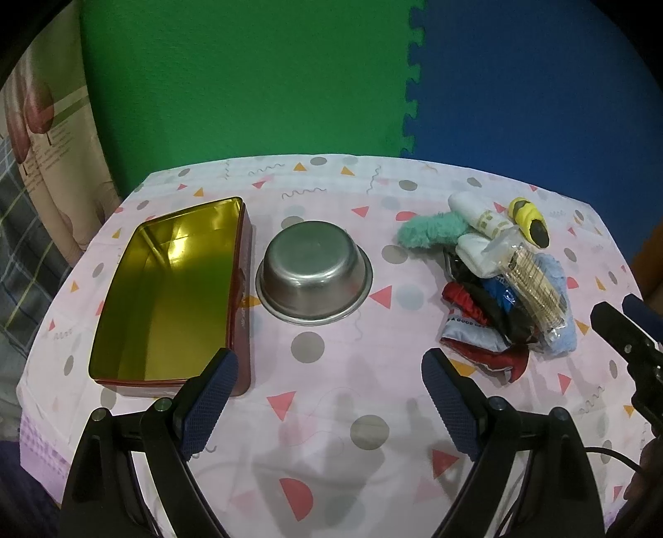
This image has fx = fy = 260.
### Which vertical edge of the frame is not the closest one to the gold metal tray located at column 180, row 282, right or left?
right

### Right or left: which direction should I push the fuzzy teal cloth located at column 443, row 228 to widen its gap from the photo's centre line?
right

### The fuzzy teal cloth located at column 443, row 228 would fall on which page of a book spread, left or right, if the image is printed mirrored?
left

